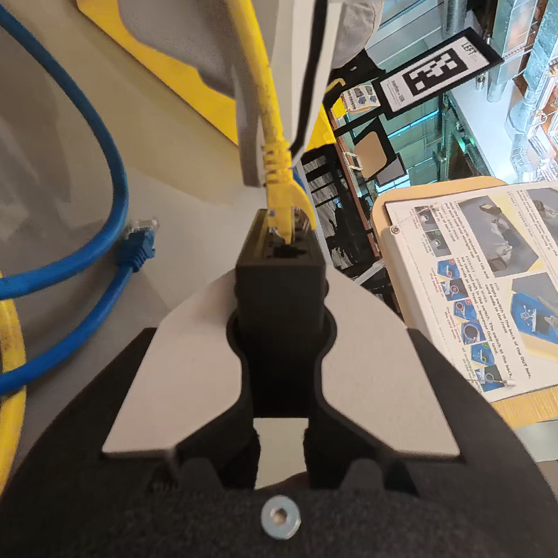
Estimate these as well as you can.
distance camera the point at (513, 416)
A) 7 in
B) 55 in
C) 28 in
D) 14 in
D
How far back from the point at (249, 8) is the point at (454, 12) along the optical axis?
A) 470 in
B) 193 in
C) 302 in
B
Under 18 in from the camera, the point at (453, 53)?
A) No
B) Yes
A
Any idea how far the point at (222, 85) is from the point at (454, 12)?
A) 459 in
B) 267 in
B
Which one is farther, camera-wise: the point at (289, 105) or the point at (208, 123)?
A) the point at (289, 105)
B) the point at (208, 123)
B
